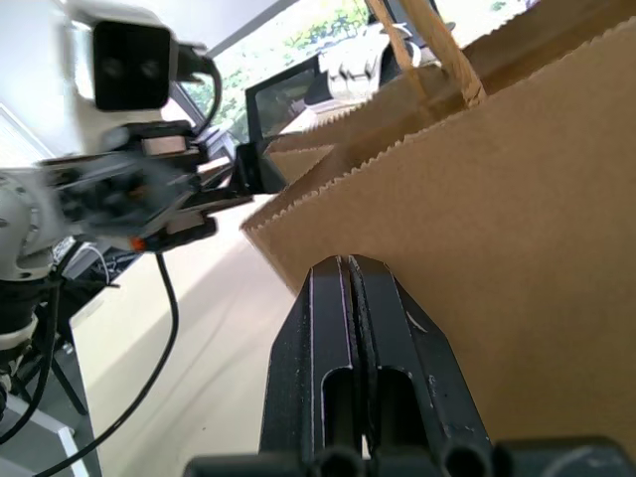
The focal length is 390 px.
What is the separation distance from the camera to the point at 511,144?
8.0 centimetres

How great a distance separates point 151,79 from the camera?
0.180 meters

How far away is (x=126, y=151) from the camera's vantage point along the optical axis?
0.173 meters

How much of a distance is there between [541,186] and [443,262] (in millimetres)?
26

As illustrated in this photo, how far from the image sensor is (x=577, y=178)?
79mm

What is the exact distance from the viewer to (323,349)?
6.4 centimetres

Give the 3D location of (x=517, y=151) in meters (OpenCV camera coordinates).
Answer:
(0.042, -0.018, 0.080)

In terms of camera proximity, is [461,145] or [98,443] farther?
[98,443]

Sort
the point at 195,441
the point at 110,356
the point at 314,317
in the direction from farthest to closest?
the point at 110,356
the point at 195,441
the point at 314,317

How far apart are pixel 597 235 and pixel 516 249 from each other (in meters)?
0.016

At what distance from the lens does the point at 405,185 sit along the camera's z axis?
9.0 cm

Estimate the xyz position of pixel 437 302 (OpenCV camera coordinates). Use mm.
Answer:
(31, 15, 96)

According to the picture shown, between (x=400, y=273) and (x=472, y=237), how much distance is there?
19 mm

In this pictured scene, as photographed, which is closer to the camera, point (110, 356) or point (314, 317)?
point (314, 317)

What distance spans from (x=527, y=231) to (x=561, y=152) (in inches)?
0.69

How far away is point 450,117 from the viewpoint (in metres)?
0.084

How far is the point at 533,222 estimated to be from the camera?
0.084m

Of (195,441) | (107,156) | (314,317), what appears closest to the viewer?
(314,317)

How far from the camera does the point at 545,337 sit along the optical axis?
3.61 inches

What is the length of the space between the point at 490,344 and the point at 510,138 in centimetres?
4.9

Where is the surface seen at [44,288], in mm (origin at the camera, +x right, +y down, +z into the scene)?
(-181, 33, 260)

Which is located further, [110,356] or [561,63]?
[110,356]

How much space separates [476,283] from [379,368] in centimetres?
4.3
